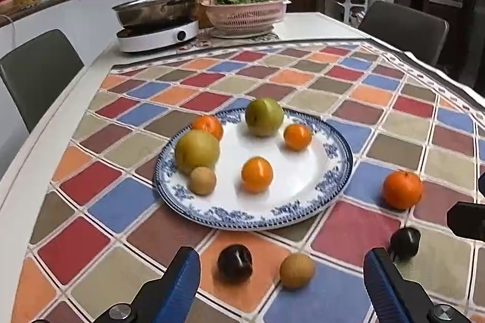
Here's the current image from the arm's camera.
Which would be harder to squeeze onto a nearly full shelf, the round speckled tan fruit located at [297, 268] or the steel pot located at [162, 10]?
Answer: the steel pot
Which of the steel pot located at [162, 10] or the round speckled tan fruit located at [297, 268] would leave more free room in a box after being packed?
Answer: the round speckled tan fruit
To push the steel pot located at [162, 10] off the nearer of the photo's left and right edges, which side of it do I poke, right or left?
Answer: right
